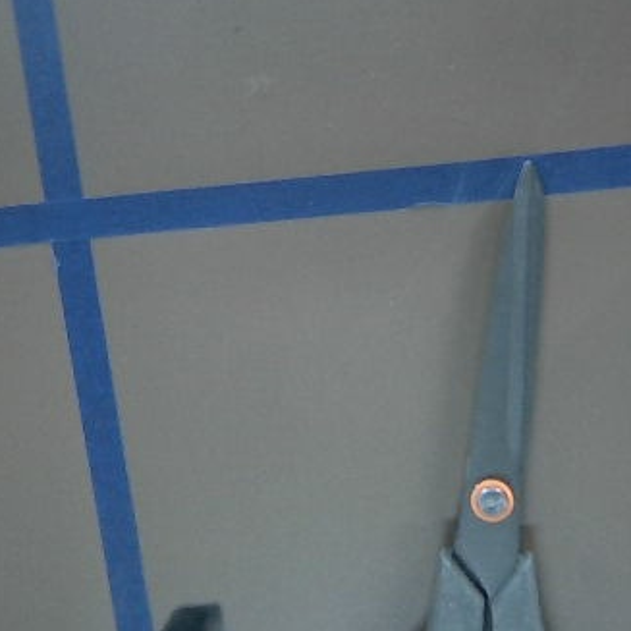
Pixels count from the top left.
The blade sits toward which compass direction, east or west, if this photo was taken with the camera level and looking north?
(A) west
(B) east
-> B
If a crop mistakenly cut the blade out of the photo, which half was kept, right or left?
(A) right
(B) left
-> B
